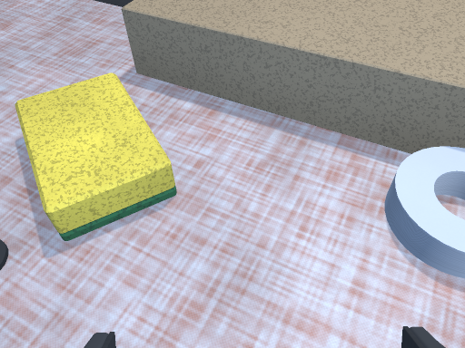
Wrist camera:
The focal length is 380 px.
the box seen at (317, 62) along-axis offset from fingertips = 0.104 m
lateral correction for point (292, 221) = right
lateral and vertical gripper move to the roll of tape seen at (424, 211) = 0.080 m to the right and 0.031 m up
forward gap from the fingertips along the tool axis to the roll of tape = 0.051 m
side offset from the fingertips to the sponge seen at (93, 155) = 0.080 m to the left
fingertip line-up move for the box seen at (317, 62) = 0.039 m to the right and 0.103 m up
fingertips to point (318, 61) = 0.040 m to the right, 0.103 m up and 0.103 m forward
